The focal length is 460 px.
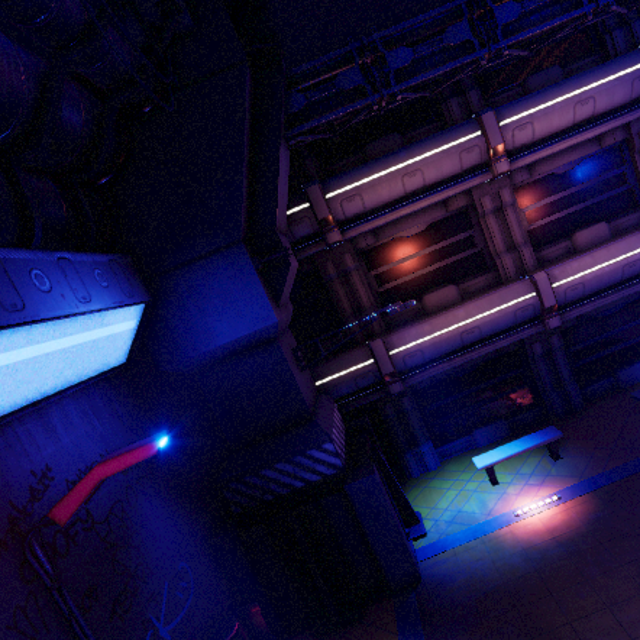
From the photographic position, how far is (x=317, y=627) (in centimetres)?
976

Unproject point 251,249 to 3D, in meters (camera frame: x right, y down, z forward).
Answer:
(-1.41, -1.47, 10.33)

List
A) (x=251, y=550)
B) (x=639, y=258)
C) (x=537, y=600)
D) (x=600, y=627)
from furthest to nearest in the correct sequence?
(x=639, y=258), (x=251, y=550), (x=537, y=600), (x=600, y=627)

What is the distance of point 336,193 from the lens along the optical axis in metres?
12.9

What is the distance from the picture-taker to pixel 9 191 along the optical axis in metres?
7.23

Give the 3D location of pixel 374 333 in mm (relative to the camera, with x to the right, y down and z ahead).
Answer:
(1701, 453, 13894)

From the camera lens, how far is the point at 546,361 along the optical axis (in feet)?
45.7

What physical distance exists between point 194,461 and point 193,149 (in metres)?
6.76

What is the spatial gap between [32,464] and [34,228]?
3365 millimetres

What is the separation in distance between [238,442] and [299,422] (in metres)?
1.45

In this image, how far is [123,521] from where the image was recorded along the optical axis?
309 inches

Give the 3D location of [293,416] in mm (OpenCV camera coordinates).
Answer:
(-554, 2208, 10507)

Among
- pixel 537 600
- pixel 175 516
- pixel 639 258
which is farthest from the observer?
pixel 639 258

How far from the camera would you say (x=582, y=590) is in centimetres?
767

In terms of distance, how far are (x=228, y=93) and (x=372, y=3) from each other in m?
5.30

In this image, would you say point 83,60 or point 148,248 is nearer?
point 83,60

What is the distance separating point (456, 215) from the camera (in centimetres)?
1394

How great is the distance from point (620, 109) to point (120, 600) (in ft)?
53.2

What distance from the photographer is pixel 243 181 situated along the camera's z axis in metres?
9.64

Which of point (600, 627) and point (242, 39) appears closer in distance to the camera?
point (600, 627)

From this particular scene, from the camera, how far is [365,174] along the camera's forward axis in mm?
12766

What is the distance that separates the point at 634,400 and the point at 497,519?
6194mm
